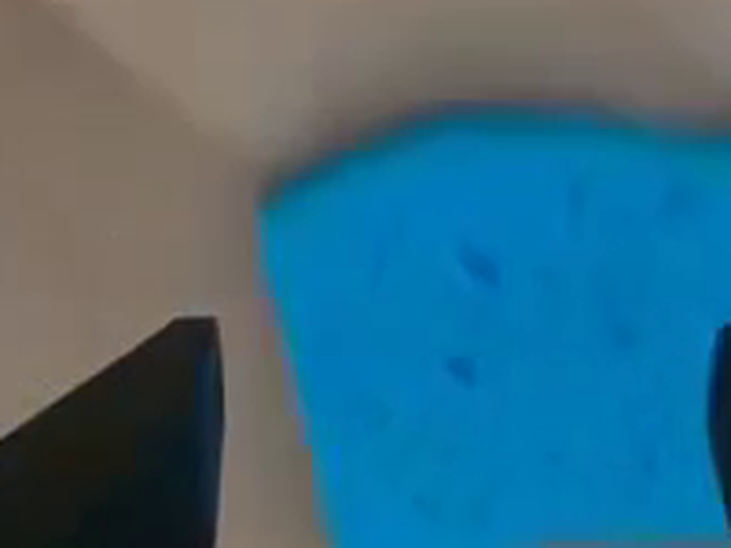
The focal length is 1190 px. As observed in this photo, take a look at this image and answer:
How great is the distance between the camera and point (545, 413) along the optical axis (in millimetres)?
153

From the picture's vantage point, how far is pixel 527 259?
0.477ft

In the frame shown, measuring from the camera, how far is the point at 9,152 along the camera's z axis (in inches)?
5.92

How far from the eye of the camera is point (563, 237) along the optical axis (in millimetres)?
145

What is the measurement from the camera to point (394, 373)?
149mm

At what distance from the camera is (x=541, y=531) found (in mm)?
159

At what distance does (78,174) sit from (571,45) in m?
0.066

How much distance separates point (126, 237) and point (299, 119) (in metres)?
0.028

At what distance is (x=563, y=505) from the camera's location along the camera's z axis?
0.158 metres

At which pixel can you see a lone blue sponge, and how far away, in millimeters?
(648, 362), 152 millimeters

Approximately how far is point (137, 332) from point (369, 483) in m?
0.037

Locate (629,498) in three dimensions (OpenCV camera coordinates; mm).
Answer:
(35, 29, 159)

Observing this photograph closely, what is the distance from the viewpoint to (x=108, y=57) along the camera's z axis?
147 millimetres

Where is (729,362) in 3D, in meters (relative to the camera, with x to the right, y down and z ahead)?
(0.032, 0.008, 0.107)

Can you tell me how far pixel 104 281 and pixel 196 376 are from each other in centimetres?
6.9
